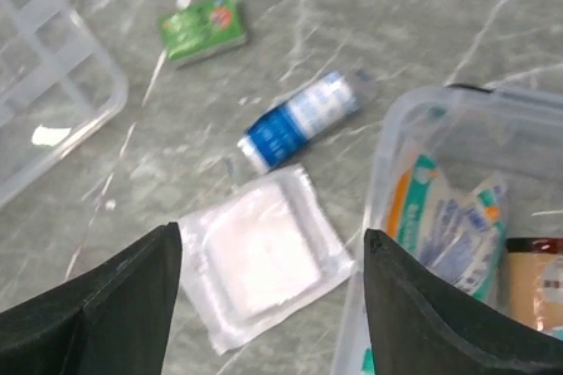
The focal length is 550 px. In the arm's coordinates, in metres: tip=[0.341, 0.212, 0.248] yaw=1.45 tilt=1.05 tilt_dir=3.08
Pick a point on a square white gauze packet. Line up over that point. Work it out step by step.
Square white gauze packet: at (266, 259)
Spot straight below the gripper: (318, 255)
Offset right in the image ≈ -0.034 m
Offset up in the image ≈ -0.003 m
Image right, in the arm's axes = (cos(yaw), sin(yaw)) = (cos(1.45), sin(1.45)) = (0.121, 0.993)
Image up, in the arm's axes = (-sin(yaw), cos(yaw)) = (-0.993, 0.121)
Move = offset right × image right + offset up × image up = -0.034 × (0.121, 0.993) + (-0.003) × (-0.993, 0.121) = (-0.001, -0.034) m
Target = tip + move = (0.341, 0.212) + (-0.001, -0.034) = (0.340, 0.178) m
Length of the move = √((-0.001)² + (-0.034)²) = 0.034 m
Lined up already (within 0.02 m)? 0.034 ≥ 0.02, so no
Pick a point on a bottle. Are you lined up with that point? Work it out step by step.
Bottle: at (336, 96)
Spot straight below the gripper: (318, 255)
Offset right in the image ≈ 0.016 m
Offset up in the image ≈ 0.105 m
Image right, in the arm's axes = (cos(yaw), sin(yaw)) = (cos(1.45), sin(1.45)) = (0.121, 0.993)
Image up, in the arm's axes = (-sin(yaw), cos(yaw)) = (-0.993, 0.121)
Move = offset right × image right + offset up × image up = 0.016 × (0.121, 0.993) + 0.105 × (-0.993, 0.121) = (-0.102, 0.029) m
Target = tip + move = (0.341, 0.212) + (-0.102, 0.029) = (0.239, 0.241) m
Length of the move = √((-0.102)² + 0.029²) = 0.106 m
Lined up (within 0.02 m)? 0.106 ≥ 0.02, so no
